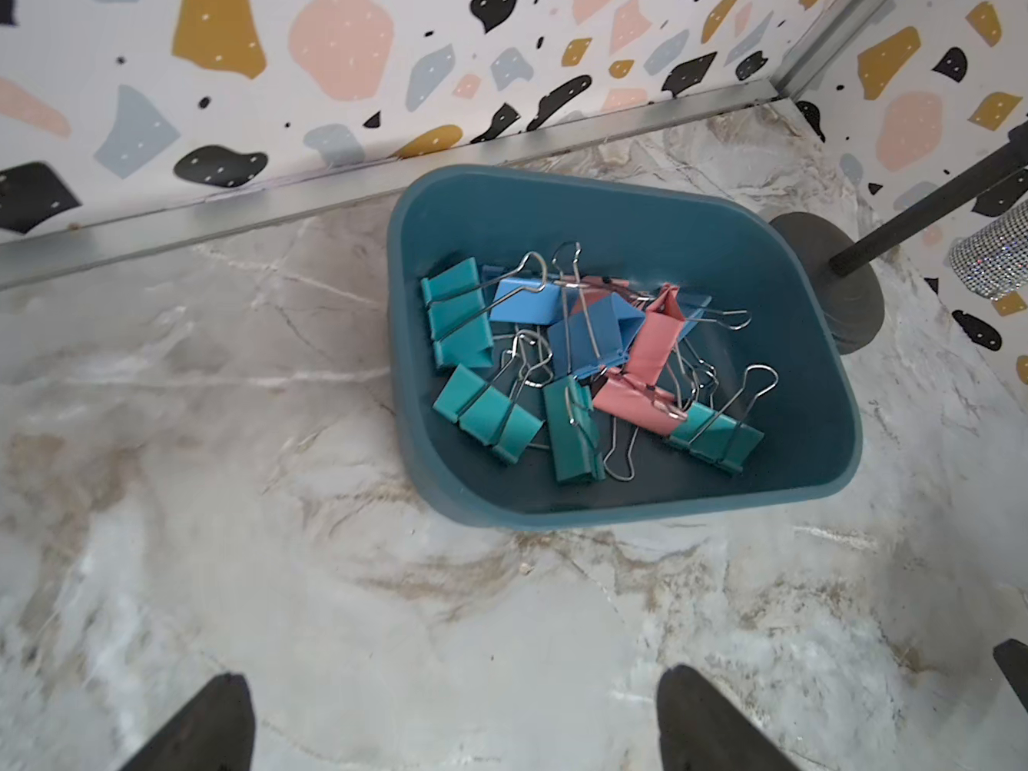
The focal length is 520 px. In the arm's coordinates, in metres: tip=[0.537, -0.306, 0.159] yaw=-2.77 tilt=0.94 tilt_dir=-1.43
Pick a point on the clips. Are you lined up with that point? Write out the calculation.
Clips: pixel (583, 353)
Spot straight below the gripper: (355, 673)
Gap right in the picture ~ 0.105 m
Gap up in the picture ~ 0.144 m
Picture right, in the arm's axes = (cos(yaw), sin(yaw)) = (cos(-2.77), sin(-2.77)) = (-0.932, -0.363)
Picture up, in the arm's axes = (-sin(yaw), cos(yaw)) = (0.363, -0.932)
Move = gap right * picture right + gap up * picture up = 0.105 * (-0.932, -0.363) + 0.144 * (0.363, -0.932) = (-0.046, -0.172) m
Target = tip + move = (0.537, -0.306) + (-0.046, -0.172) = (0.491, -0.478) m
Distance to move = sqrt((-0.046)**2 + (-0.172)**2) = 0.178 m
Lined up (within 0.02 m)? 0.178 >= 0.02, so no
